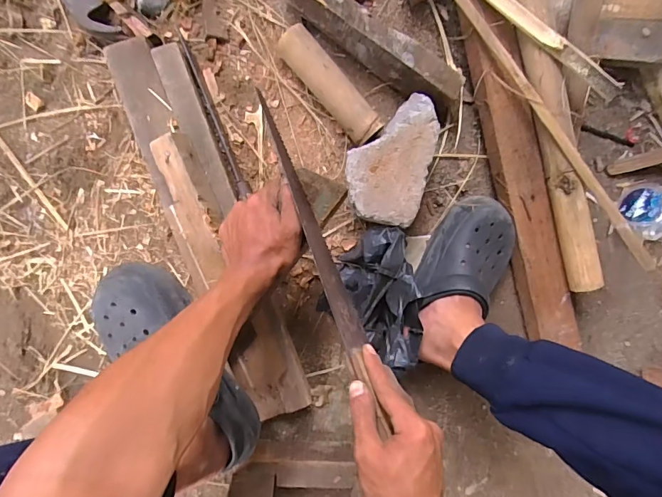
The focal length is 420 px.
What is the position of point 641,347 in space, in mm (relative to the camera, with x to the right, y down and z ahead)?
(522, 167, 712)

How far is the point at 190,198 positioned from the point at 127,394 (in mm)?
321

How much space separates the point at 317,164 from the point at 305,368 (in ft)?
1.042

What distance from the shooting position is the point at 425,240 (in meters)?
0.656

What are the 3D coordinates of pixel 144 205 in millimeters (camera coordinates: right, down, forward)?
(-277, -64, 631)

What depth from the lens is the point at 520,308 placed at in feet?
2.237

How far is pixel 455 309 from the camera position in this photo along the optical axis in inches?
22.02

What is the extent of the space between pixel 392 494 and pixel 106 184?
1.836ft

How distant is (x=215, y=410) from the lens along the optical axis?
0.480 metres

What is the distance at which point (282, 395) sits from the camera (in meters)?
0.609

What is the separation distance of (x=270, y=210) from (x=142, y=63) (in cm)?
30.6

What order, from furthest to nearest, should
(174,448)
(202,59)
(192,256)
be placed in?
(202,59) > (192,256) > (174,448)

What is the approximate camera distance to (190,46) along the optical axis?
616mm

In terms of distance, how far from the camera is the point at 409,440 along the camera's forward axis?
34.9cm

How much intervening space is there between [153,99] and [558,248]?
2.029 ft

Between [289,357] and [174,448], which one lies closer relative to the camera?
[174,448]

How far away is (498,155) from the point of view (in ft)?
2.015

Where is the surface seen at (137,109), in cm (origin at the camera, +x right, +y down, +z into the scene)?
(-26.4, -19.0, 57.9)

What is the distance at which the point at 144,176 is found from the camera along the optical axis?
627 mm

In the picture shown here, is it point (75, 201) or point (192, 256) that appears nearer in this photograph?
point (192, 256)

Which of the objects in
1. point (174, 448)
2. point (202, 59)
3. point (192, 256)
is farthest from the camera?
point (202, 59)

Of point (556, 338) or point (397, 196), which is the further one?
point (556, 338)

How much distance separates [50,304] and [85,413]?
19.27 inches
